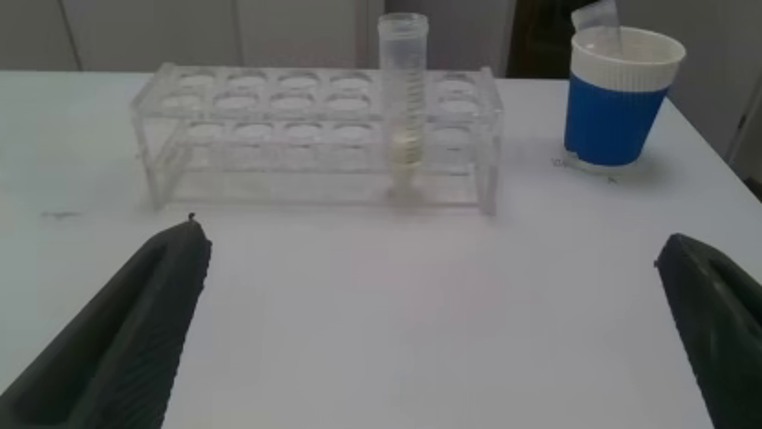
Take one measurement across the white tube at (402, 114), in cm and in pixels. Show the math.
Real span ≈ 12.1 cm
Edge pixels: (402, 13), (402, 198)
Apparent span = 198 - 13 = 185 px
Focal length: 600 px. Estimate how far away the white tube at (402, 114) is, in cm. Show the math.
Depth = focal length × real span / apparent span = 600 × 12.1 / 185 = 39.2 cm
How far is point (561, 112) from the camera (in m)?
0.543
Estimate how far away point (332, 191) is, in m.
0.426
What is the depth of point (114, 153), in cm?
47.6
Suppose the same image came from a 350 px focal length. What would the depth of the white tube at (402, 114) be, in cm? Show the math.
Depth = focal length × real span / apparent span = 350 × 12.1 / 185 = 22.9 cm
